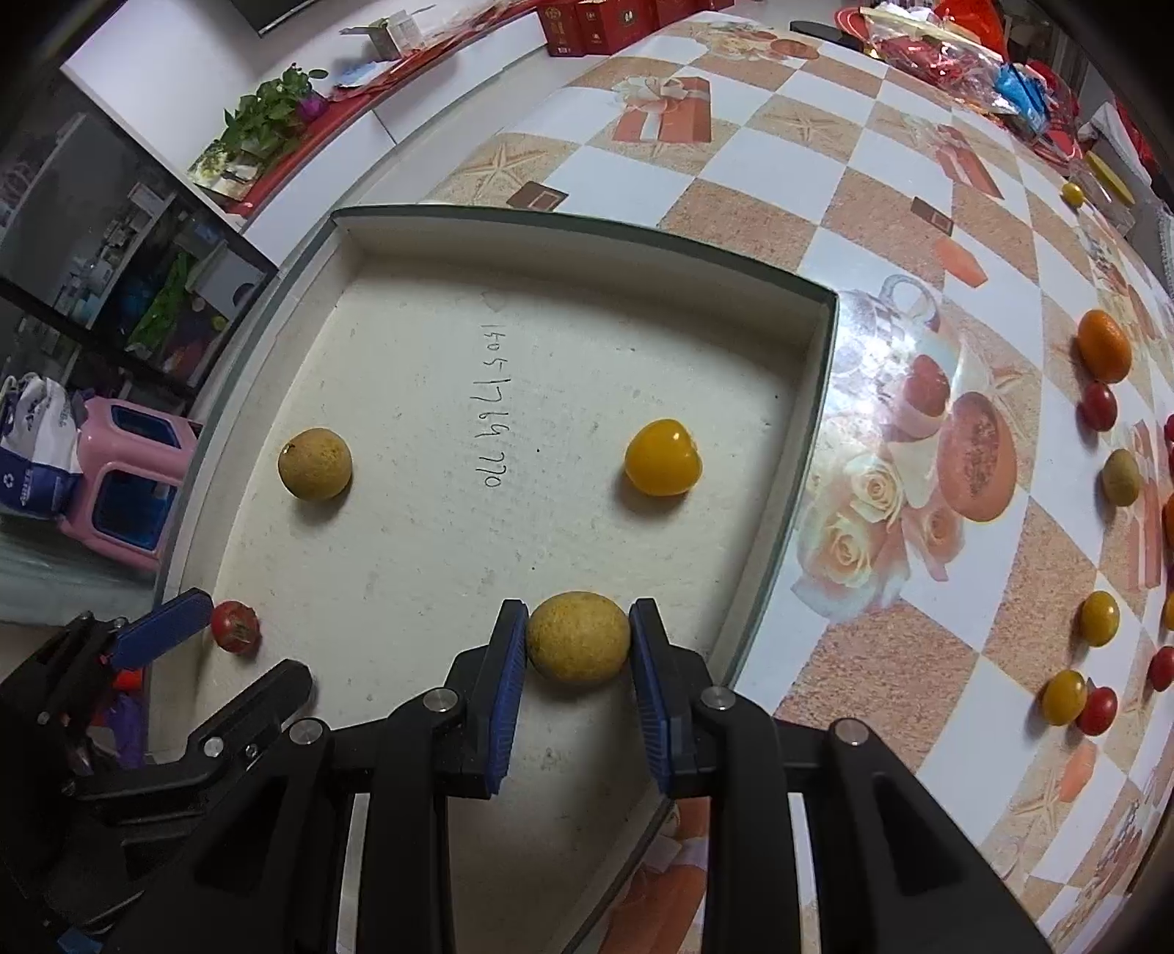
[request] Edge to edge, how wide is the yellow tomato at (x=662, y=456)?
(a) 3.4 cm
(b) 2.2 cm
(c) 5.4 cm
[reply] (b) 2.2 cm
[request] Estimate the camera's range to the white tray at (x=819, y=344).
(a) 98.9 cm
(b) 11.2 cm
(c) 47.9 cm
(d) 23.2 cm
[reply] (b) 11.2 cm
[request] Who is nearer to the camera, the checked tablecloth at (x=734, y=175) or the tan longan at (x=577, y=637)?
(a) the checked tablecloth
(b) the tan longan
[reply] (b) the tan longan
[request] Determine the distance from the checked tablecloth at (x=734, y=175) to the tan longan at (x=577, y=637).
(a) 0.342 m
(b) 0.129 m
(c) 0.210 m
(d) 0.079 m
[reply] (c) 0.210 m
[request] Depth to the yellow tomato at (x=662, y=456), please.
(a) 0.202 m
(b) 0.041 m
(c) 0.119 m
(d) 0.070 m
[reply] (c) 0.119 m
